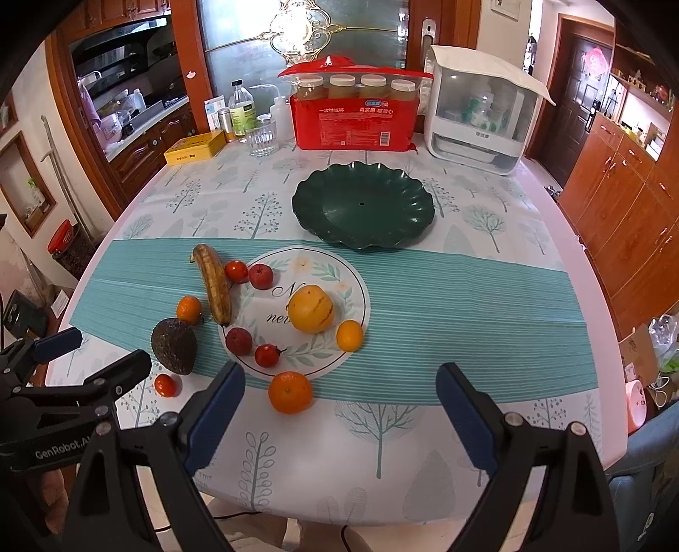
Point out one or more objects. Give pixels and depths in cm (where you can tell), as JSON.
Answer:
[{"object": "dark avocado", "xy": [174, 346], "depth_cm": 24.8}, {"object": "yellow tin", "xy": [195, 147], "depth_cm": 56.3}, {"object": "white dish cabinet", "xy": [484, 112], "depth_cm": 41.8}, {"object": "glass", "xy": [262, 138]}, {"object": "brown-spotted banana", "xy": [213, 283], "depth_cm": 30.7}, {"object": "empty dark green plate", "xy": [363, 205], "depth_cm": 43.5}]

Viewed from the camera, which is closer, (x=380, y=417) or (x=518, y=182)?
(x=380, y=417)

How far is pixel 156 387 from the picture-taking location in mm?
246

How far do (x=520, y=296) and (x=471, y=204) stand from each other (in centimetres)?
21.8

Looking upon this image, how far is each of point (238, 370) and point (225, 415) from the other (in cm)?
2.4

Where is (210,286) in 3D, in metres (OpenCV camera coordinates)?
(-0.168, -0.008, 0.306)

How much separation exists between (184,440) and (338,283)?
0.982ft

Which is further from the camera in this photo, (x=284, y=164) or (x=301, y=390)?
(x=284, y=164)

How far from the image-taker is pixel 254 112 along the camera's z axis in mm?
583

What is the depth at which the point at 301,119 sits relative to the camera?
1.612ft

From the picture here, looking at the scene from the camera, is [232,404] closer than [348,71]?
Yes

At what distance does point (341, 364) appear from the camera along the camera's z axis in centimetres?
29.1

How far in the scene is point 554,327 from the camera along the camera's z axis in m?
0.302

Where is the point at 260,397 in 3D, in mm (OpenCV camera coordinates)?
(-91, 120, 268)

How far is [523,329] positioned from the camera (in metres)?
0.305

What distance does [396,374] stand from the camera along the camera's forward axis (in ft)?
0.926

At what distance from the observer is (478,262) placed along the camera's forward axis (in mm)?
371

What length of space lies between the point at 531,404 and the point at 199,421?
14.06 inches
